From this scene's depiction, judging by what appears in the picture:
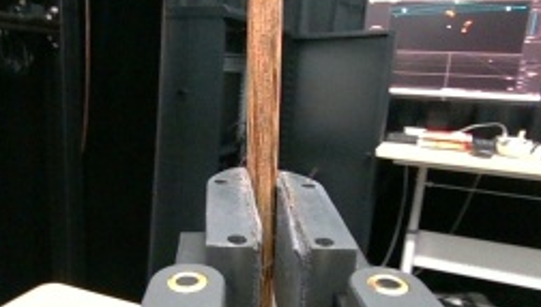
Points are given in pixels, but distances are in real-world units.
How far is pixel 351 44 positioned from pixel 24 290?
137.2cm

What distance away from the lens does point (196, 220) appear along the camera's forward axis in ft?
5.35

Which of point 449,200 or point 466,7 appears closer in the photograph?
point 466,7

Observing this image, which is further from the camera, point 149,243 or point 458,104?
point 458,104

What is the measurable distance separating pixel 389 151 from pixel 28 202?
111.8cm

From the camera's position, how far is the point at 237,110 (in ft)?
6.73

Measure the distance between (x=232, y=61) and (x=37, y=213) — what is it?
3.266 feet

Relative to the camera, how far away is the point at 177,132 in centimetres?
160.5

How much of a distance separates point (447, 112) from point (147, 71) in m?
1.12

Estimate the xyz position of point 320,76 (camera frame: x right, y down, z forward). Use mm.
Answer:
(188, -295, 1869)

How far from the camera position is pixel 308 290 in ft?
0.26

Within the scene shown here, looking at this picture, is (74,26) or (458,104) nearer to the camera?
(74,26)

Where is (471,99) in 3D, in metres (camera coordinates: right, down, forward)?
(0.686, -0.180, 1.710)

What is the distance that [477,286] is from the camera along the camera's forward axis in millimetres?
2099

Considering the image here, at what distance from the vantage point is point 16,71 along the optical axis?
1269mm

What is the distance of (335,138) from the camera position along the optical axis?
1.78 meters

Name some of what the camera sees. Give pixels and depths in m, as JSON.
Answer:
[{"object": "brown wooden chopstick", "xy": [262, 132], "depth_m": 0.098}]

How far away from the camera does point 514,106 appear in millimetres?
1812
